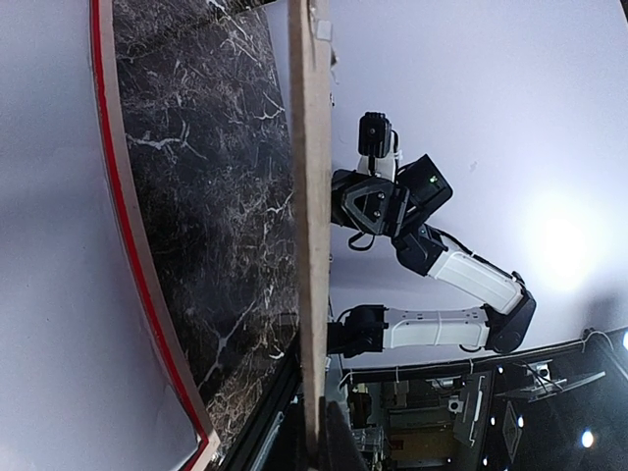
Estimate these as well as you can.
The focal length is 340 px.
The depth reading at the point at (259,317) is 452 mm.
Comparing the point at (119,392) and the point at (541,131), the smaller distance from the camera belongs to the point at (119,392).
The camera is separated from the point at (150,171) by 273 mm.
